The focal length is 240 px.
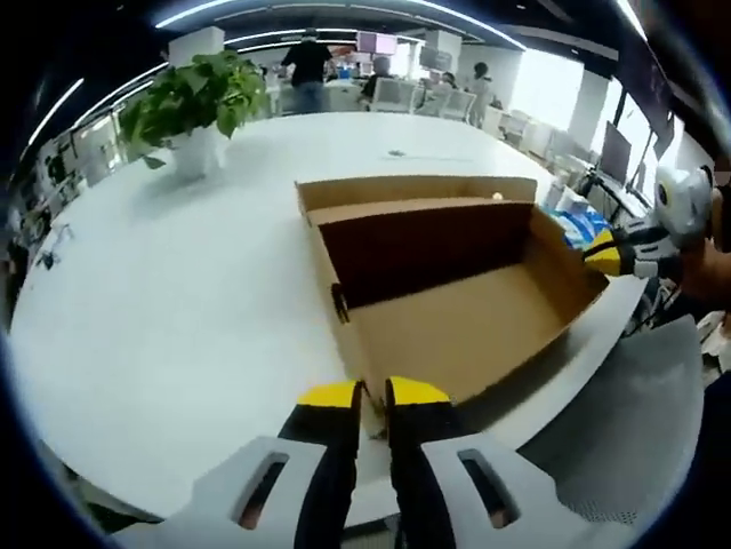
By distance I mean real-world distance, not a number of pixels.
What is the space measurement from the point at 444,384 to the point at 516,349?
9.6 centimetres

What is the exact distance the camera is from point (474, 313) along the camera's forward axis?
9.69 inches

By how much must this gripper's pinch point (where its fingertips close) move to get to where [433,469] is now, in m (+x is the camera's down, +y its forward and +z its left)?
(0.003, -0.077, -0.018)

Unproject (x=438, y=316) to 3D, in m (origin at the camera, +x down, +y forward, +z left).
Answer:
(0.045, 0.241, -0.066)

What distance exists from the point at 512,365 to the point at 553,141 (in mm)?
5165

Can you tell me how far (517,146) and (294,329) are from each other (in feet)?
16.833

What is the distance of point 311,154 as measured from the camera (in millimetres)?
509

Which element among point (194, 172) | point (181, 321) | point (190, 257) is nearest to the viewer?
point (181, 321)

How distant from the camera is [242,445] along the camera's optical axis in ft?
0.446

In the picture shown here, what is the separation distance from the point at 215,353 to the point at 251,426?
0.080 m

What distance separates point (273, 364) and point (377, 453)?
0.386 feet

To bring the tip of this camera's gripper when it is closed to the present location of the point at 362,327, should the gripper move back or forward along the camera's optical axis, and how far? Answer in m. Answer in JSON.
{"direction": "forward", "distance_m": 0.100}

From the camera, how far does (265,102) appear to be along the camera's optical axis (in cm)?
43.3

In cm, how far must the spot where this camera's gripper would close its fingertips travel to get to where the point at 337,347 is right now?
9.4

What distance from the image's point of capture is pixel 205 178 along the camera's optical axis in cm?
42.0

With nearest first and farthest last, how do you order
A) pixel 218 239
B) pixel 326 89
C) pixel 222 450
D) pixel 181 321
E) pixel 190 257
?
pixel 222 450, pixel 181 321, pixel 190 257, pixel 218 239, pixel 326 89

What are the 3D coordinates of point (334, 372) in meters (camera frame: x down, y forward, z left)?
(0.086, 0.194, 0.035)

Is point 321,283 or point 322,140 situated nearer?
point 321,283

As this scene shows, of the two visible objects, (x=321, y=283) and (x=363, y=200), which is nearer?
(x=321, y=283)

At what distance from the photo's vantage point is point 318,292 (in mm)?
250

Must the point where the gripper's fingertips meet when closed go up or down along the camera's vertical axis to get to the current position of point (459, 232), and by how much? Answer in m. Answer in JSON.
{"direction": "up", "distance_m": 0.095}

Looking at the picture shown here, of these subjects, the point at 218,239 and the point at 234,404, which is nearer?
the point at 234,404

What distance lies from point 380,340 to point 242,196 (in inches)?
13.72

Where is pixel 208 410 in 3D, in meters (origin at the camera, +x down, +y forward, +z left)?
(0.121, 0.148, 0.146)

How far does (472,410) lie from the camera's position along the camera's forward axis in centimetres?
17.8

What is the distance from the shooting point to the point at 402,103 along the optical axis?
2.146 meters

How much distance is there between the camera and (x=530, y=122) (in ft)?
10.682
